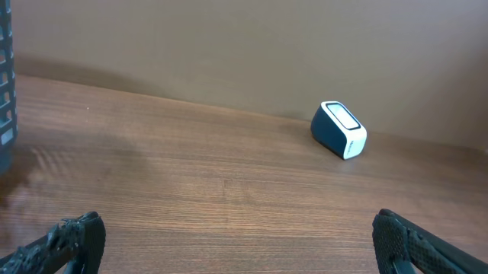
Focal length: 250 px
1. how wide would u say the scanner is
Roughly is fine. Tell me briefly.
I'd estimate 13 cm.
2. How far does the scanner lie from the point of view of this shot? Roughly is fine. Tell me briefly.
It's 53 cm away.
